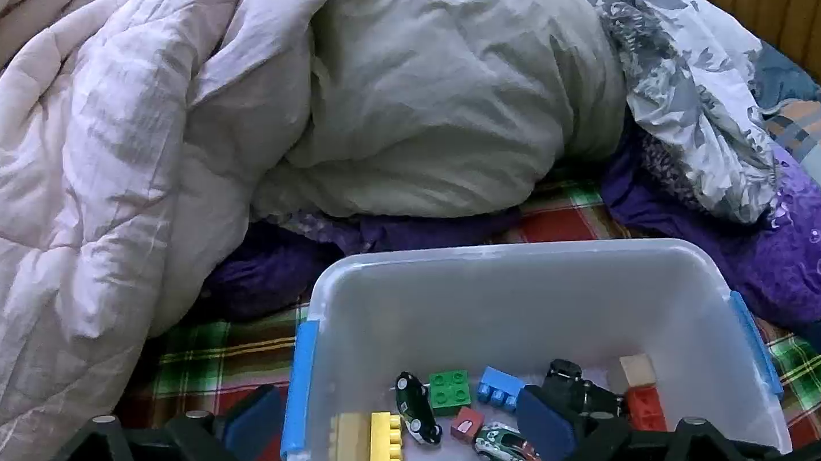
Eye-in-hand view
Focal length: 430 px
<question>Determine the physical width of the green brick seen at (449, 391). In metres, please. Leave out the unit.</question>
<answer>0.034</answer>
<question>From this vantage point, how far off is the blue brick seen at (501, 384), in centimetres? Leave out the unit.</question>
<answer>32.7</answer>
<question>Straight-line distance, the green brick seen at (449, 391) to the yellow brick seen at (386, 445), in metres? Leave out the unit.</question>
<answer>0.067</answer>
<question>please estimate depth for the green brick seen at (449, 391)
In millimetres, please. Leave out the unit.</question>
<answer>333</answer>
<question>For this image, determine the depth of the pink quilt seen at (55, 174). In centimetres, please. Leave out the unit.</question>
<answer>23.9</answer>
